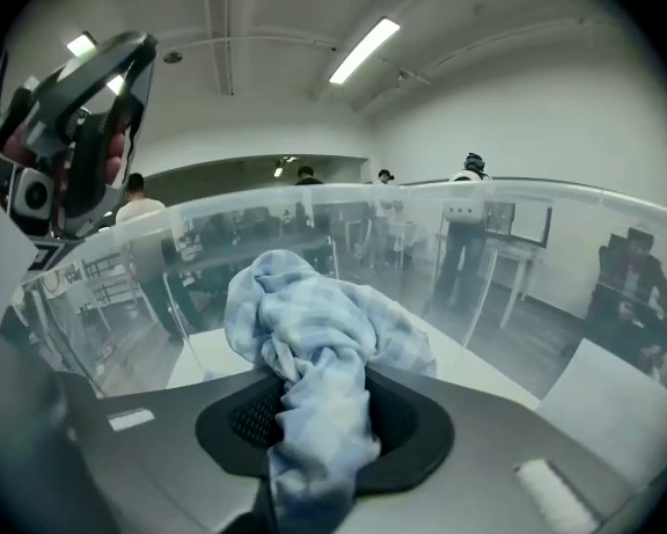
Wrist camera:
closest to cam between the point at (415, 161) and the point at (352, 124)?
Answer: point at (415, 161)
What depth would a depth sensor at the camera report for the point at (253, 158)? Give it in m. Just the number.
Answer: 2.69
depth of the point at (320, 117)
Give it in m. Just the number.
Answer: 2.84
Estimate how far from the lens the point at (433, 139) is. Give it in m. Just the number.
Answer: 2.25
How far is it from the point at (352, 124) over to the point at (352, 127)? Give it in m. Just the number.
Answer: 0.08
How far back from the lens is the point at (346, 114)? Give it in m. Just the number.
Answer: 3.01
